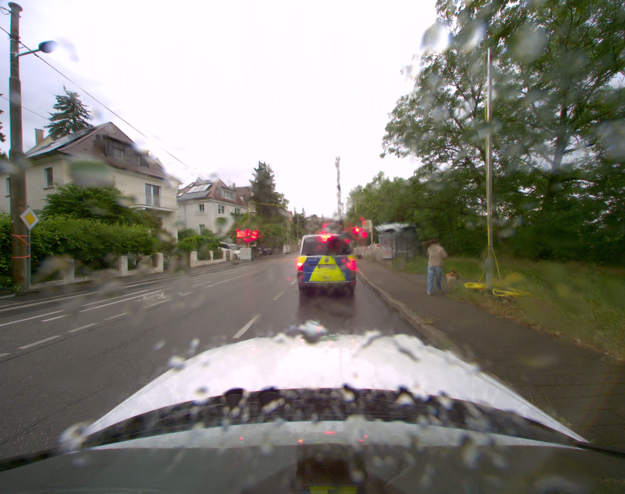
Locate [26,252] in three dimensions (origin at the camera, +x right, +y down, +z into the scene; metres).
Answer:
(-9.72, 0.23, 7.84)

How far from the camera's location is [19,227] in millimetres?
7700

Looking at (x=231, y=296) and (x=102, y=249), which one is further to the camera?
(x=102, y=249)

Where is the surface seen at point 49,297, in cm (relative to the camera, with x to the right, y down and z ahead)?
(-828, 157, 724)

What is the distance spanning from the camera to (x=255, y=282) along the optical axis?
10.4m

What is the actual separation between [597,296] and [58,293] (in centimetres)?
1443

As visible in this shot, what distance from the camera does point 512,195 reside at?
13.2 meters

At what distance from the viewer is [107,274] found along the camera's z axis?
1090cm

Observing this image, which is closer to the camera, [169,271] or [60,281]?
[60,281]

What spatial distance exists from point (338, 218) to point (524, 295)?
54.3m

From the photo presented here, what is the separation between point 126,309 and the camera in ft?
19.0

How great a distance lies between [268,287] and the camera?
29.8ft

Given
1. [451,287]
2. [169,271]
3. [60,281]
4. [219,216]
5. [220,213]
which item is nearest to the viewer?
[451,287]

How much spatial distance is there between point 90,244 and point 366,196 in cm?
3022

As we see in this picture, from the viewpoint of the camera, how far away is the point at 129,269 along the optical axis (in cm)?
1230

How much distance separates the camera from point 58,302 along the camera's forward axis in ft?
22.2

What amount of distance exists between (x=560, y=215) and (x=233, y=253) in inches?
1031

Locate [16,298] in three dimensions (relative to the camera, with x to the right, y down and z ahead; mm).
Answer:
(-8830, 1553, 6885)

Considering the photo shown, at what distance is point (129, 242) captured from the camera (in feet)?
39.5

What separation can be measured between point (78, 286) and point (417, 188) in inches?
617

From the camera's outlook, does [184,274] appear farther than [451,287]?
Yes

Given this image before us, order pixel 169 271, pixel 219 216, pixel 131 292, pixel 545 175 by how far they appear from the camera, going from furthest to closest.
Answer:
pixel 219 216 → pixel 169 271 → pixel 545 175 → pixel 131 292

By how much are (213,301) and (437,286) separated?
257 inches
